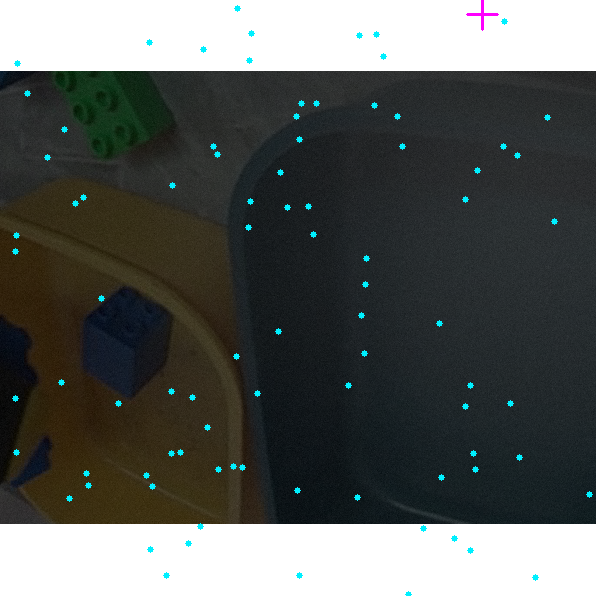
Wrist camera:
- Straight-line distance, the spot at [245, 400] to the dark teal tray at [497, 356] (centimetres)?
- 10.0 cm
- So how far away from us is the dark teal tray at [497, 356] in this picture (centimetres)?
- 28.5 cm
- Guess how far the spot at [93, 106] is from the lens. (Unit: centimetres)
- 28.5 cm
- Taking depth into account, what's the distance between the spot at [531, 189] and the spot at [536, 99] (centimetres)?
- 4.8 cm
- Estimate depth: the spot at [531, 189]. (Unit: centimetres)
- 24.0 cm
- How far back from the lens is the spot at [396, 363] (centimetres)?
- 31.0 cm
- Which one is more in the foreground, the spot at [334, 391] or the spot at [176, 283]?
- The spot at [176, 283]
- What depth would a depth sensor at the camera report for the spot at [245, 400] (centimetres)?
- 27.4 cm
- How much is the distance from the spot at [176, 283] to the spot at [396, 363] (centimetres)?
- 10.2 cm
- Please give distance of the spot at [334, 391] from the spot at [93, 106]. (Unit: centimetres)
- 15.9 cm
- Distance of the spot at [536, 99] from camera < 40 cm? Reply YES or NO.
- YES
